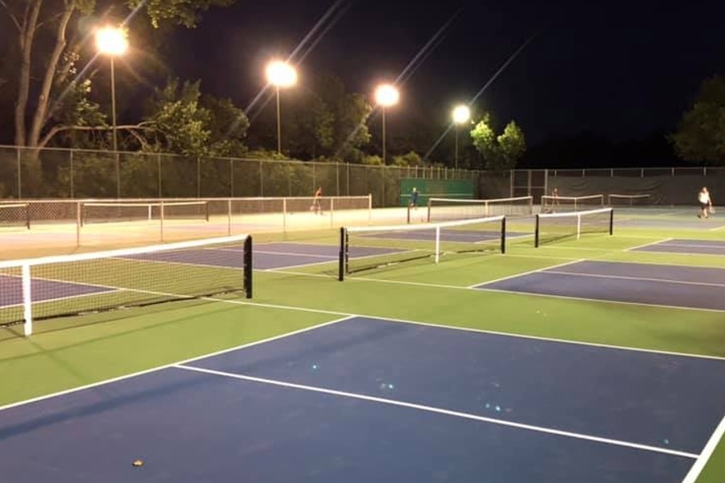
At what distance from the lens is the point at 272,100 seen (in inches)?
2268

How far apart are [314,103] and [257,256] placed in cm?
3855

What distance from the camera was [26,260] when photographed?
28.3 ft

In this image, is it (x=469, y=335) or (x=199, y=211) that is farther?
(x=199, y=211)

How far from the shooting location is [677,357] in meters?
7.58

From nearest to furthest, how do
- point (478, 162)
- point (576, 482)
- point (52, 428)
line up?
1. point (576, 482)
2. point (52, 428)
3. point (478, 162)

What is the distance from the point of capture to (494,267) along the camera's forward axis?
597 inches

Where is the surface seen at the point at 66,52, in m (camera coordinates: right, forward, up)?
(-14.78, 38.35, 9.47)

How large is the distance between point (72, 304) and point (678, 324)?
8.33 m

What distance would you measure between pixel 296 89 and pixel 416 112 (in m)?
16.0

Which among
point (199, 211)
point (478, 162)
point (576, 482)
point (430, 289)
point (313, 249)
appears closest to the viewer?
point (576, 482)

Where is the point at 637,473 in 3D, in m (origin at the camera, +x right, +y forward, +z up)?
(1.69, 4.53, -1.43)

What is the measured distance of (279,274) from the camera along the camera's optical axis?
567 inches

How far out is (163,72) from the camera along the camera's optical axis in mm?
43051

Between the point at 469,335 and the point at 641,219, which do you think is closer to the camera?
the point at 469,335

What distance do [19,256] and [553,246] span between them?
13050 mm

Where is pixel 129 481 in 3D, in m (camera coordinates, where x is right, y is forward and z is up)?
(-1.38, 4.55, -1.43)

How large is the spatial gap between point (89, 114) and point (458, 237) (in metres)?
23.8

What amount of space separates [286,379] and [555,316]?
4428mm

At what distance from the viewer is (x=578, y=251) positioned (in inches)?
741

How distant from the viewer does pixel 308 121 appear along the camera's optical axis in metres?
55.3

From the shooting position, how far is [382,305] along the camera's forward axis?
10780 millimetres

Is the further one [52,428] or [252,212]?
[252,212]
